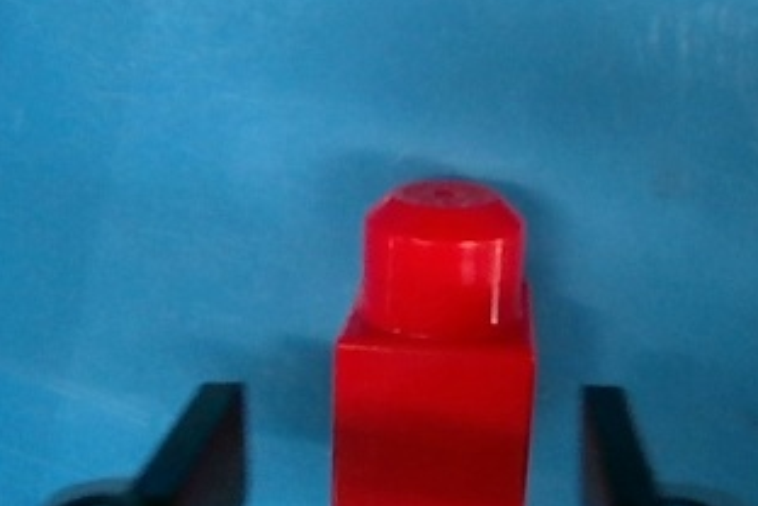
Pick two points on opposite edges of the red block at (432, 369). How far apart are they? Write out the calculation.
Actual size ≈ 3.1 cm
Edge pixels: (332, 363), (536, 376)
Apparent size = √((536 - 332)² + (376 - 363)²) = 204 px
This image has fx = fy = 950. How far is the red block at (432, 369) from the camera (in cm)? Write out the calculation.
Distance from the camera = focal length · actual size / apparent size = 950 · 3.1 / 204 = 14.4 cm
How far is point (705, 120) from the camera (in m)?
0.16
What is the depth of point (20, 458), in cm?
18.0
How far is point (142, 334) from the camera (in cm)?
17.4
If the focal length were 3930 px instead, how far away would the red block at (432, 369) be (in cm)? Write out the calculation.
Distance from the camera = focal length · actual size / apparent size = 3930 · 3.1 / 204 = 59.7 cm
